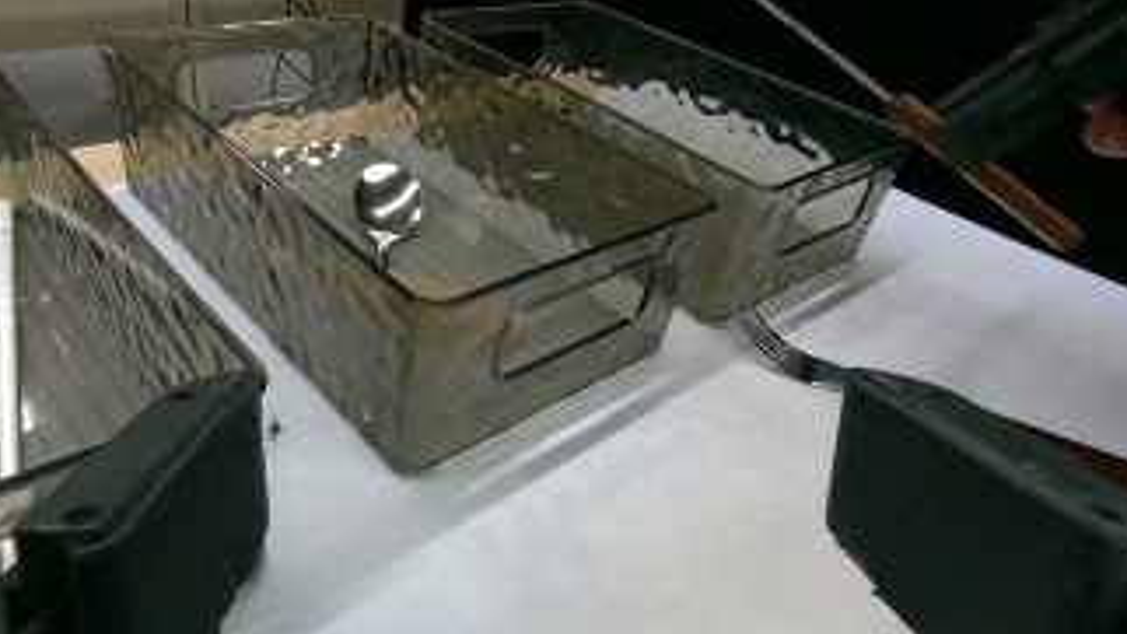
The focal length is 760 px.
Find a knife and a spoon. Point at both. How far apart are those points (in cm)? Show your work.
Knife: at (908, 113), depth: about 30.9 cm
Spoon: at (390, 190), depth: about 38.7 cm
Gap in the image plane: about 22.3 cm
Depth gap = 38.7 - 30.9 = 7.8 cm
Distance = sqrt(gap in the image plane^2 + depth gap^2) = sqrt(22.3^2 + 7.8^2) = 23.6 cm
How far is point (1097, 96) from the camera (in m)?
0.28
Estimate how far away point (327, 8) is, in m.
1.72
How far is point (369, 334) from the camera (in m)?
0.25
